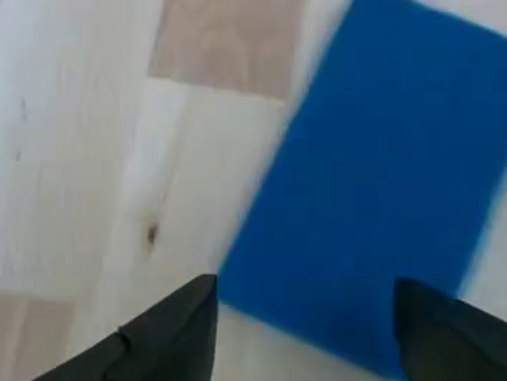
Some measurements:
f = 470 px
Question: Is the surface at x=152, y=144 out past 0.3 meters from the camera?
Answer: no

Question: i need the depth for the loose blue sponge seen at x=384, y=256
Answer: approximately 0.129 meters

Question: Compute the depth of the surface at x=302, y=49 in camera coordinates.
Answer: approximately 0.152 meters

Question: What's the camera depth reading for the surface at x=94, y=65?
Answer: approximately 0.152 meters

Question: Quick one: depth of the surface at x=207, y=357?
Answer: approximately 0.092 meters

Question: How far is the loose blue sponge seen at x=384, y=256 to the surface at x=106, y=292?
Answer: approximately 0.082 meters

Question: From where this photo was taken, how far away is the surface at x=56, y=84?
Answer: approximately 0.151 meters

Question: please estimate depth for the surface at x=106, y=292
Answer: approximately 0.138 meters

